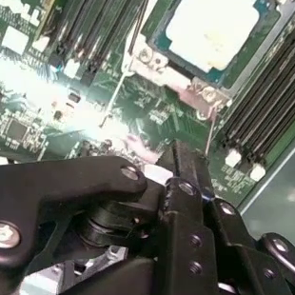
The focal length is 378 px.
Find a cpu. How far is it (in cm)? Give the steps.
Location: (221, 20)
Edge pixels: (180, 1), (244, 40)
Span in pixels = sqrt((244 - 180)^2 + (40 - 1)^2) = 75 px
True span: about 4.4 cm
Distance = focal length * true span / span in pixels = 378 * 4.4 / 75 = 22.2 cm
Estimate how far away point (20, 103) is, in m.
0.25
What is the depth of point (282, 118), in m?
0.25
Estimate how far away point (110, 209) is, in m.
0.11
